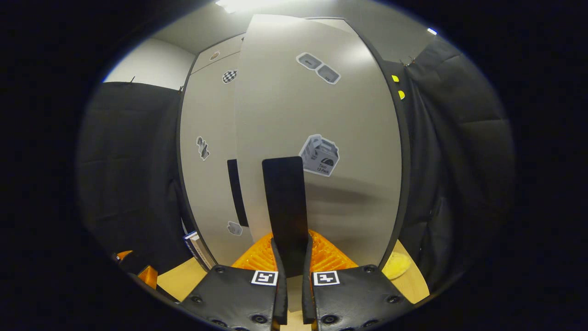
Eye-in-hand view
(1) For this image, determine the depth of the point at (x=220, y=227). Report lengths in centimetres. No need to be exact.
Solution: 19 centimetres
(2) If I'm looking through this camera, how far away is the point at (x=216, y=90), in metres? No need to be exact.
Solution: 0.17 metres
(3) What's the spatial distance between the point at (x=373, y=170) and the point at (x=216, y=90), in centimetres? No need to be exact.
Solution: 24 centimetres
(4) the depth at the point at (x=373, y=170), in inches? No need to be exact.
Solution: 5 inches
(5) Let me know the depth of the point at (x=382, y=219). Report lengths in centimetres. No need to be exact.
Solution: 15 centimetres
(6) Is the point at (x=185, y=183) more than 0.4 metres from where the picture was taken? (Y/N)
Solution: N
